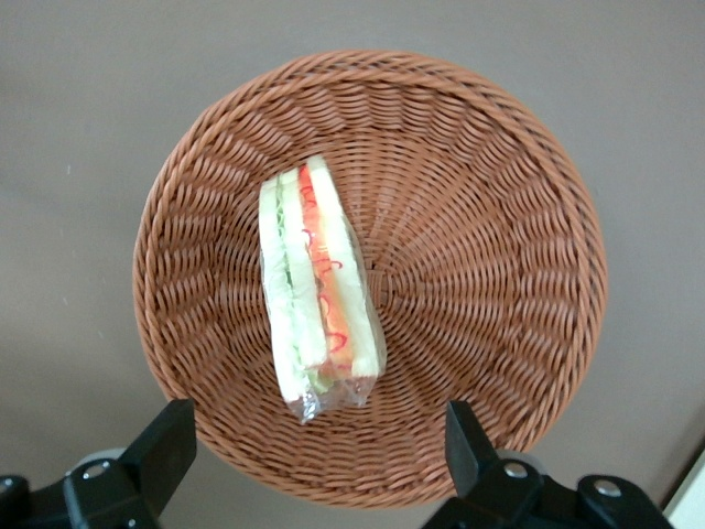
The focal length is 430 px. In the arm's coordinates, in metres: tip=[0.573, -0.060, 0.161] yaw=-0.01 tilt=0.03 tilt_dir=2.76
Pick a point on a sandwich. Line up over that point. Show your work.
Sandwich: pixel (317, 289)
Going straight down, the gripper lands at: (330, 374)
Error right in the image ≈ -0.008 m
Error up in the image ≈ 0.035 m
Image right, in the arm's axes = (cos(yaw), sin(yaw)) = (cos(-0.01), sin(-0.01)) = (1.000, -0.010)
Image up, in the arm's axes = (-sin(yaw), cos(yaw)) = (0.010, 1.000)
Move = error right * image right + error up * image up = -0.008 * (1.000, -0.010) + 0.035 * (0.010, 1.000) = (-0.008, 0.035) m
Goal = tip + move = (0.573, -0.060) + (-0.008, 0.035) = (0.565, -0.025) m
Distance to move = sqrt((-0.008)^2 + 0.035^2) = 0.036 m
Lined up to begin with (within 0.02 m)? 0.036 >= 0.02, so no
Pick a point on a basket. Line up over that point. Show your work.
Basket: pixel (496, 276)
Going straight down, the gripper lands at: (330, 374)
Error right in the image ≈ 0.109 m
Error up in the image ≈ 0.025 m
Image right, in the arm's axes = (cos(yaw), sin(yaw)) = (cos(-0.01), sin(-0.01)) = (1.000, -0.010)
Image up, in the arm's axes = (-sin(yaw), cos(yaw)) = (0.010, 1.000)
Move = error right * image right + error up * image up = 0.109 * (1.000, -0.010) + 0.025 * (0.010, 1.000) = (0.109, 0.024) m
Goal = tip + move = (0.573, -0.060) + (0.109, 0.024) = (0.682, -0.036) m
Distance to move = sqrt(0.109^2 + 0.024^2) = 0.112 m
Lined up to begin with (within 0.02 m)? 0.112 >= 0.02, so no
